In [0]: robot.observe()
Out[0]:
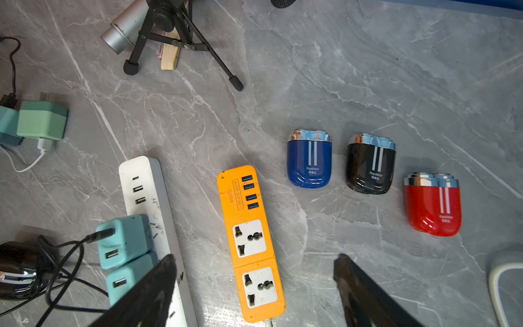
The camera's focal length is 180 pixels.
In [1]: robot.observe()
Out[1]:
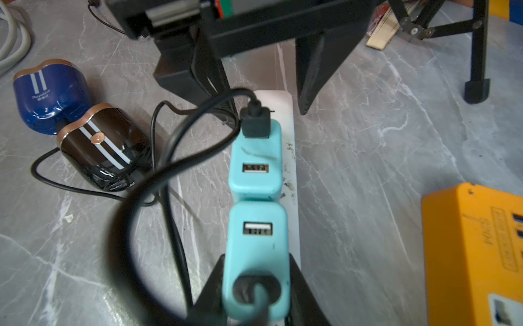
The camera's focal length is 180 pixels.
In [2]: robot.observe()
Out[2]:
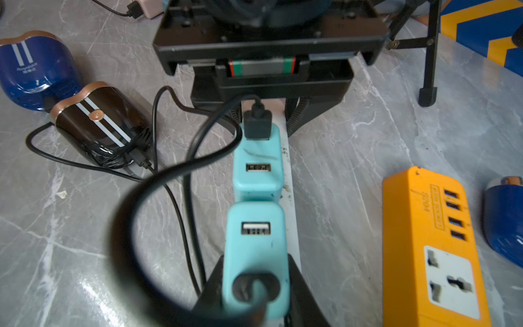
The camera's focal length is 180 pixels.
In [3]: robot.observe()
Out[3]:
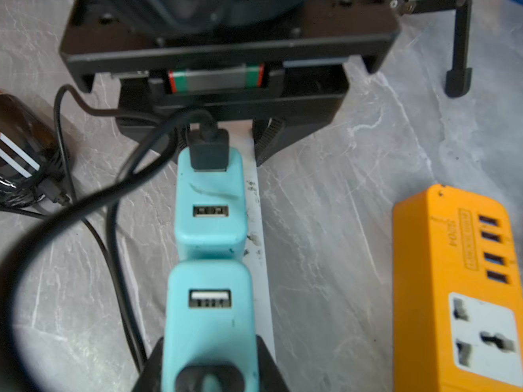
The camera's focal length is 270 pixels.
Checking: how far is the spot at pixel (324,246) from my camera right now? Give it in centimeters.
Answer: 18.8
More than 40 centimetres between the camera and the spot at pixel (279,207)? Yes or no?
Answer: no
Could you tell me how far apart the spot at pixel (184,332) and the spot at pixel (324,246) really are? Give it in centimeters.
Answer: 13.3
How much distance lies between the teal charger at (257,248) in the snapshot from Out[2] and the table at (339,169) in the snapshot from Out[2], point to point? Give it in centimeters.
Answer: 14.3
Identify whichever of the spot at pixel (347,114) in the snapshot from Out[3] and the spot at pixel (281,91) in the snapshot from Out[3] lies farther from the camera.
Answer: spot at pixel (347,114) in the snapshot from Out[3]
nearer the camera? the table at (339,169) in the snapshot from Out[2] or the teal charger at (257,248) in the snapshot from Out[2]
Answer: teal charger
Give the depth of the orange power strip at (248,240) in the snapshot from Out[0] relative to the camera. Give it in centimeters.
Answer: 21.1
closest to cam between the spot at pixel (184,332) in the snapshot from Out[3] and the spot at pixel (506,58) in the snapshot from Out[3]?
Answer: spot at pixel (184,332) in the snapshot from Out[3]
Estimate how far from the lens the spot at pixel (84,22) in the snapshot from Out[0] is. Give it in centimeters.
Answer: 29.4
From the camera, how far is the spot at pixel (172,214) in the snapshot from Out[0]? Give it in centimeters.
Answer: 24.5
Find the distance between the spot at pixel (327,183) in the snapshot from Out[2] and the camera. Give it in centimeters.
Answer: 17.8
